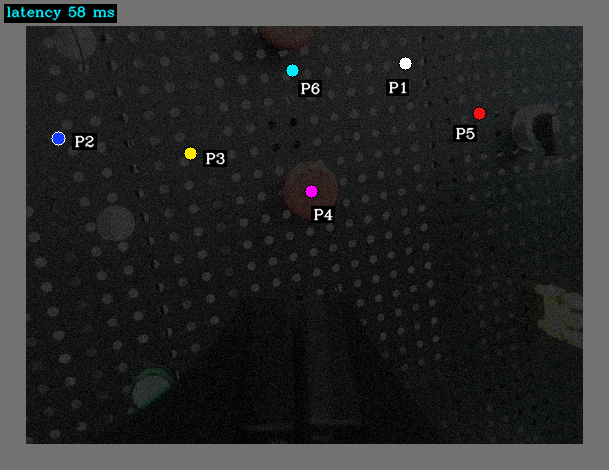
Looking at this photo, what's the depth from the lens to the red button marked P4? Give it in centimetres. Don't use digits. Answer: twenty-nine centimetres
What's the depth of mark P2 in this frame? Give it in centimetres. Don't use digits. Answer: twenty-six centimetres
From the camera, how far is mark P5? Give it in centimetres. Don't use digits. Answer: thirty-five centimetres
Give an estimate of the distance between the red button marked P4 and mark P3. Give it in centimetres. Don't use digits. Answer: eight centimetres
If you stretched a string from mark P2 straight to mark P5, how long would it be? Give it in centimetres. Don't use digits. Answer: thirty centimetres
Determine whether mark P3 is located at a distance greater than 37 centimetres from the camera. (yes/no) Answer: no
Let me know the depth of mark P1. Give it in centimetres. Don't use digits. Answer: thirty-two centimetres
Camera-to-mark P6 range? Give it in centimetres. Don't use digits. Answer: twenty-nine centimetres
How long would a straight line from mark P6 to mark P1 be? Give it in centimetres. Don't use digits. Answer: nine centimetres
